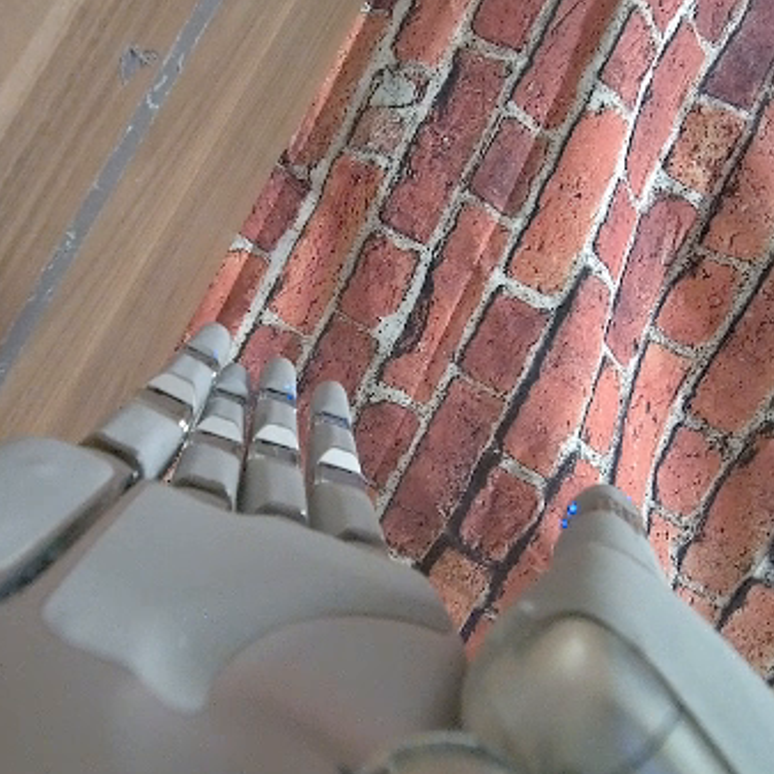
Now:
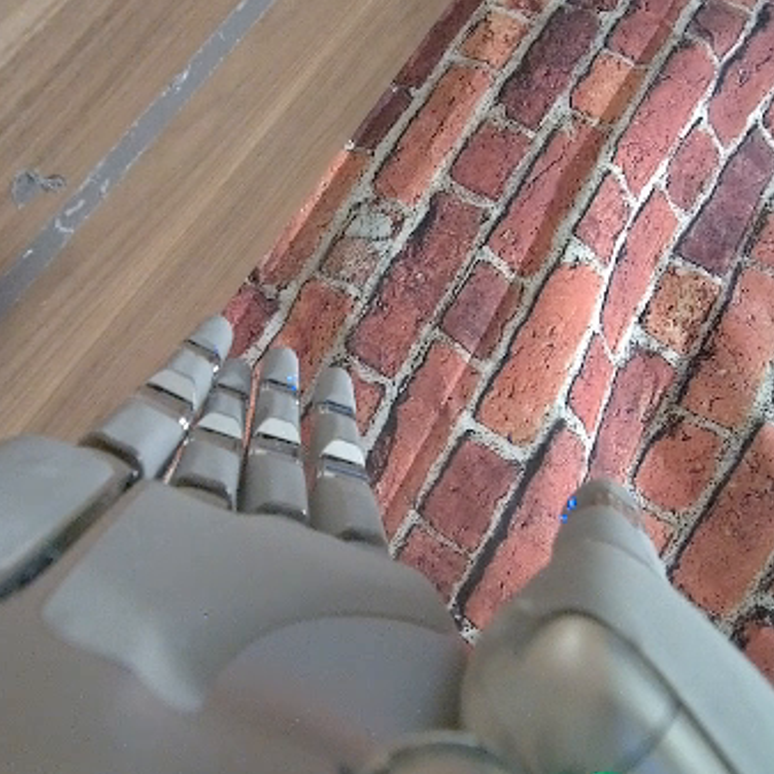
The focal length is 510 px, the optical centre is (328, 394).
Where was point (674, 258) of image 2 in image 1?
[699, 95]
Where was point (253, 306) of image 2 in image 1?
[286, 188]
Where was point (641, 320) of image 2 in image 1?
[666, 164]
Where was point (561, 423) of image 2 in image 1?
[588, 271]
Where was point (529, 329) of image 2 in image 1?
[556, 182]
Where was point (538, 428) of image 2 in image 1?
[566, 276]
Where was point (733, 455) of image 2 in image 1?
[751, 287]
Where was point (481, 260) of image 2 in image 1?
[506, 117]
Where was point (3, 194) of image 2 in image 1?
[115, 70]
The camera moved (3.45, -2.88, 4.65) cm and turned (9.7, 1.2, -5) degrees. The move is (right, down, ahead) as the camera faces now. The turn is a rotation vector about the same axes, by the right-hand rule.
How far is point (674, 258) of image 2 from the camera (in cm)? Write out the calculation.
In image 1: (699, 95)
Lens distortion: small, but non-square pixels can throw off triangulation
Depth ≈ 57.0 cm
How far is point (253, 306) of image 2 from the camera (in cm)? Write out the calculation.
In image 1: (286, 188)
Lens distortion: small, but non-square pixels can throw off triangulation
Depth ≈ 53.0 cm
